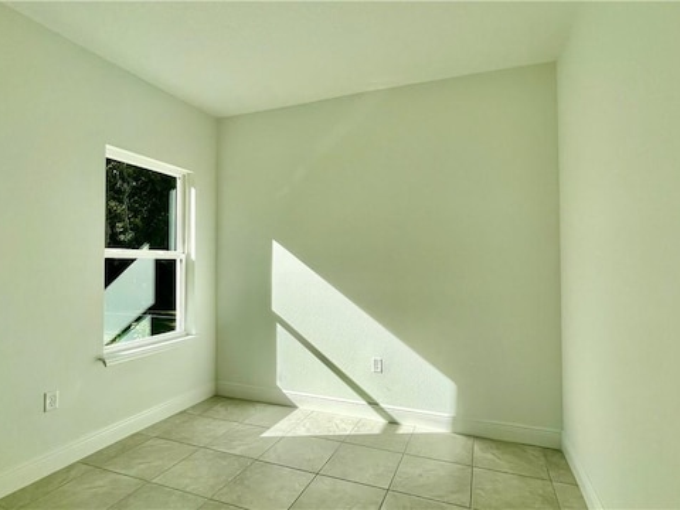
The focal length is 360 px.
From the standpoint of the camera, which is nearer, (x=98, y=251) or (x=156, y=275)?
(x=98, y=251)

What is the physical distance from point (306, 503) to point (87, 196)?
235 cm

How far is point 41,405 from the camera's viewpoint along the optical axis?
2.14 meters

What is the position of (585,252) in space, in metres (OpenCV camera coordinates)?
(1.31, -0.01, 1.90)

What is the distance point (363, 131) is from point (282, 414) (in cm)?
248

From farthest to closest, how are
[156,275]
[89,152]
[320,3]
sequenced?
[156,275] > [89,152] > [320,3]

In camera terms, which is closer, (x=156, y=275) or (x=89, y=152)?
(x=89, y=152)

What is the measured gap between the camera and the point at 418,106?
2.82 meters

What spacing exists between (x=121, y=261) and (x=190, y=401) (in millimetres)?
1389

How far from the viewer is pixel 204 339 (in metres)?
3.40

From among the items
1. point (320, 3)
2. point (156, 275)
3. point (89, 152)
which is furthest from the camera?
point (156, 275)

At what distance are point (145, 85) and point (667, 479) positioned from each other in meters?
3.66

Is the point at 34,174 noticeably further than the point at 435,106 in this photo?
No

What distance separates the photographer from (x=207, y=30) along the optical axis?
219 cm

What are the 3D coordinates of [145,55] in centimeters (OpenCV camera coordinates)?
(-133, -137, 247)

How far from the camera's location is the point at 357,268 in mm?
2979

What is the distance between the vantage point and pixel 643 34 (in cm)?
124

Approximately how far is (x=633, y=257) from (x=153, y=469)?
2.74m

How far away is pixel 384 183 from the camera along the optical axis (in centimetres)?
291

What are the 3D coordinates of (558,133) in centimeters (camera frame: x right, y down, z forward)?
(150, -83, 244)

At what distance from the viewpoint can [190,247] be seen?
3.33 metres

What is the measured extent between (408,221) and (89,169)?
2.28 metres

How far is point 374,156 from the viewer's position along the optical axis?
9.65 ft
